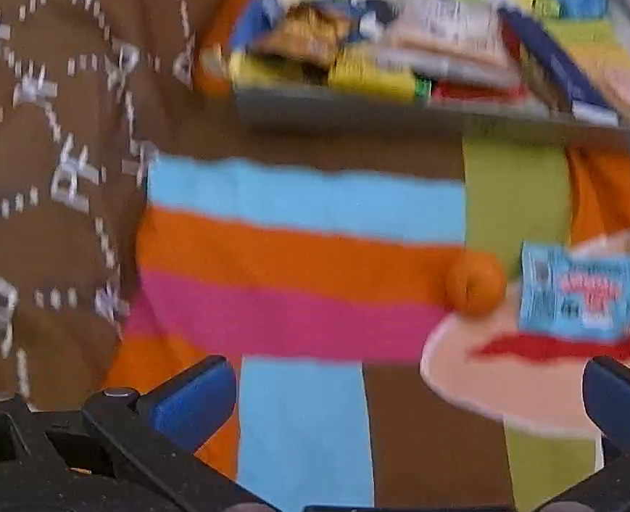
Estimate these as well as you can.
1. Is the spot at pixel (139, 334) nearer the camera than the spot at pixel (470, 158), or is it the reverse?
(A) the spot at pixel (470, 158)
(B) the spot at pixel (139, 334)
B
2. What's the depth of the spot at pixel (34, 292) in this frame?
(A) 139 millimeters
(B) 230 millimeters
B
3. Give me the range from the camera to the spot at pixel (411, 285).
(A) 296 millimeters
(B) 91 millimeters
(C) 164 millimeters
A
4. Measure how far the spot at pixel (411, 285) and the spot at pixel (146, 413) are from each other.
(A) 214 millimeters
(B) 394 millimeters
A
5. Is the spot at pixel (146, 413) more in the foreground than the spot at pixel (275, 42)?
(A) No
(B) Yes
B
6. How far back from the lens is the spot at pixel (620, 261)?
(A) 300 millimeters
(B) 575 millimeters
A
